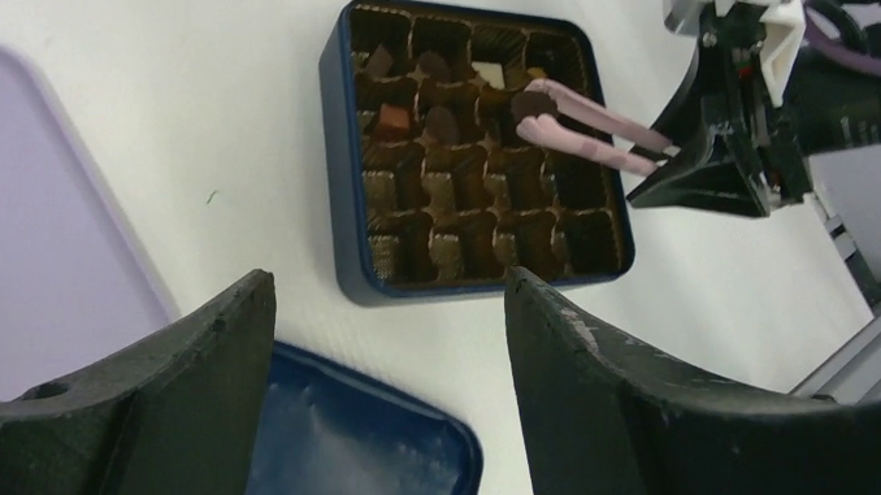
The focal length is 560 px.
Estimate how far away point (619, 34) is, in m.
0.496
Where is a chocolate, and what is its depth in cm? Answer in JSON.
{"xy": [430, 61], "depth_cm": 38.0}
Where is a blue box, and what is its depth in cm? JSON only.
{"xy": [465, 208], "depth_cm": 36.0}
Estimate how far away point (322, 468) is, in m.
0.312
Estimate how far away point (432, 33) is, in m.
0.371
